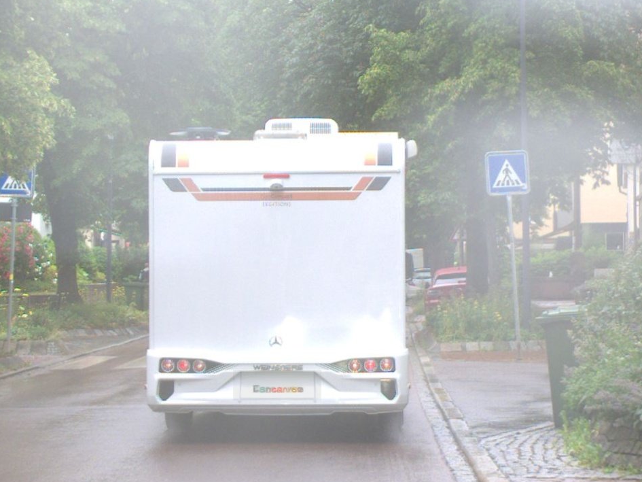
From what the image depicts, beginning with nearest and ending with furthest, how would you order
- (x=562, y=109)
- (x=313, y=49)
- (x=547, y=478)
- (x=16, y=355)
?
(x=547, y=478), (x=16, y=355), (x=562, y=109), (x=313, y=49)

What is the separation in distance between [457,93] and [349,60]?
394cm

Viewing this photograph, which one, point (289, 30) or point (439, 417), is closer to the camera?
point (439, 417)

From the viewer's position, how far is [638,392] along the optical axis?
16486mm

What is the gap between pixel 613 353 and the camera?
61.5 ft

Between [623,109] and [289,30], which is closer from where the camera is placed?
[623,109]

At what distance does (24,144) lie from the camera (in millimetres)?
34706

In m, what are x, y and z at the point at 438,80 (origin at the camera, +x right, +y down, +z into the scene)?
(2.20, -2.99, 43.77)

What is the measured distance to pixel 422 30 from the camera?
152 ft

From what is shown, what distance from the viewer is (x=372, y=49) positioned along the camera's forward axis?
4611cm

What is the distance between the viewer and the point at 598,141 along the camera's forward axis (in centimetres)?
4991

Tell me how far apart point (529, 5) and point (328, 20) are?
16.6 feet

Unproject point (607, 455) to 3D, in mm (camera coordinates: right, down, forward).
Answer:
(2057, 1524, 16691)

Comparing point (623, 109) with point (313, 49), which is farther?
point (313, 49)

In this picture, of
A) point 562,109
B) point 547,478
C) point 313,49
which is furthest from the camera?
point 313,49

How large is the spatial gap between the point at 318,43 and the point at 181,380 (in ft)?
88.7

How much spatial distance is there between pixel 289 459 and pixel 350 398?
0.73m

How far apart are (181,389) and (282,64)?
28729 millimetres

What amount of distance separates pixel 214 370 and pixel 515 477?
3739mm

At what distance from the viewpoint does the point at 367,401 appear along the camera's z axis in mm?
19377

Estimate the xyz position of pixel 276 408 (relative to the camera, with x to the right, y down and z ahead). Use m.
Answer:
(-0.37, 1.39, 19.39)

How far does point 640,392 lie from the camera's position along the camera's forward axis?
53.8ft

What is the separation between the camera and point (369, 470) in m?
19.4
